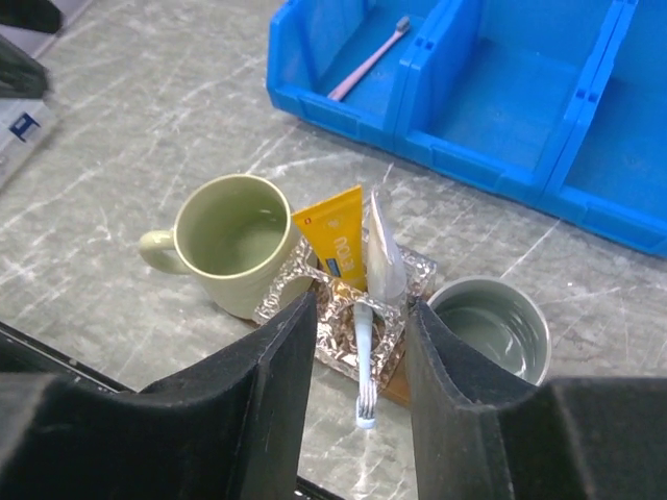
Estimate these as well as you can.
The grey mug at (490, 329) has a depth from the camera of 37 cm.
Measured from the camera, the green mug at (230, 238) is 43 cm away.
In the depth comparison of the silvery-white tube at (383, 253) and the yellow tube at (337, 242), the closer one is the silvery-white tube.
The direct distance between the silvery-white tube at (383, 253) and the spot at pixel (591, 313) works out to 26 cm.
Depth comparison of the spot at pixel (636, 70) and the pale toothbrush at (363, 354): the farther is the spot at pixel (636, 70).
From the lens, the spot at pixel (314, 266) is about 35 cm away.
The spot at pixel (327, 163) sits 51 cm from the camera.
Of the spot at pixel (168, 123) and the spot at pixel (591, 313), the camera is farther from the spot at pixel (168, 123).
